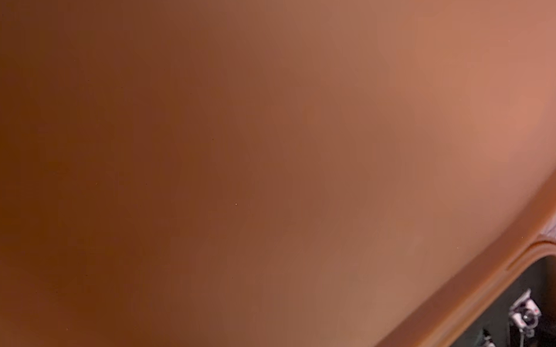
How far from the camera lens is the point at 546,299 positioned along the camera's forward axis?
120mm

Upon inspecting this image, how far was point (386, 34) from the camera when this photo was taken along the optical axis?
6.7 centimetres

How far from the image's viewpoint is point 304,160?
0.068 meters

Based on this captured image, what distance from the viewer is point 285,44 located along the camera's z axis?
0.209 ft

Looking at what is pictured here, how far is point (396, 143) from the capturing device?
74 millimetres
